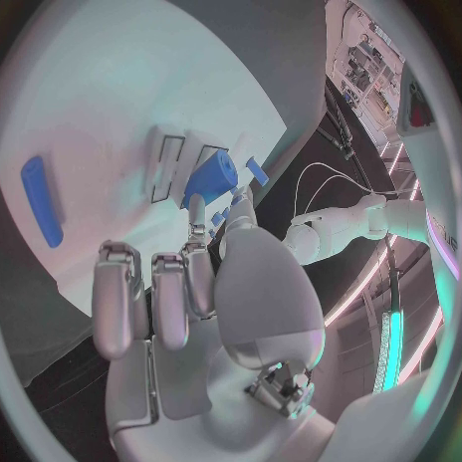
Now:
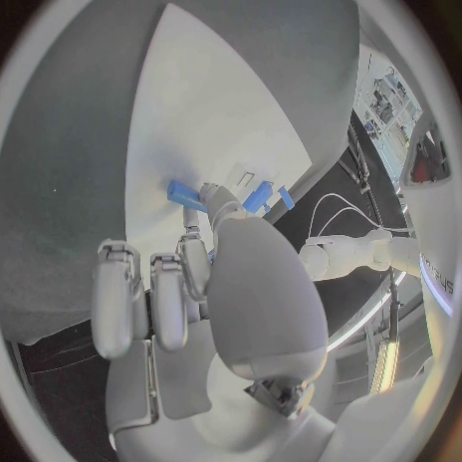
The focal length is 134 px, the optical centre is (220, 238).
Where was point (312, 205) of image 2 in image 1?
[294, 179]
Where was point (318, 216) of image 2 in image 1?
[302, 190]
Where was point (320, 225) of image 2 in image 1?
[305, 199]
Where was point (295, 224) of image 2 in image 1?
[278, 203]
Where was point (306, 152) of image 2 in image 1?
[275, 111]
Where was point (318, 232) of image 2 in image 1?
[304, 208]
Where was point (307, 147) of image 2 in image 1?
[275, 103]
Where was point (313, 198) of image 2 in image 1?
[294, 171]
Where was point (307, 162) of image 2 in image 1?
[280, 127]
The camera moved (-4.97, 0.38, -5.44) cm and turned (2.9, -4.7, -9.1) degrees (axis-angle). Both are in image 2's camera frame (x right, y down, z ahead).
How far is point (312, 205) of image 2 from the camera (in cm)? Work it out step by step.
In image 1: (294, 179)
Lens distortion: too large to triangulate
Depth ≈ 64.4 cm
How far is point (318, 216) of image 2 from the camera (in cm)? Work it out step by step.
In image 1: (302, 190)
Lens distortion: too large to triangulate
Depth ≈ 63.1 cm
